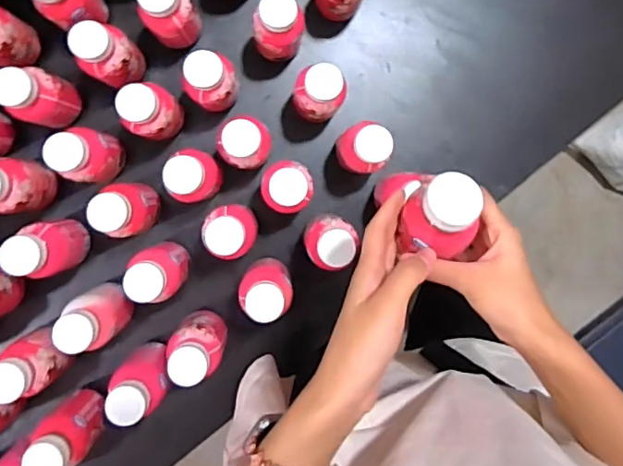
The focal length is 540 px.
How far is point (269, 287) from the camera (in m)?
0.578
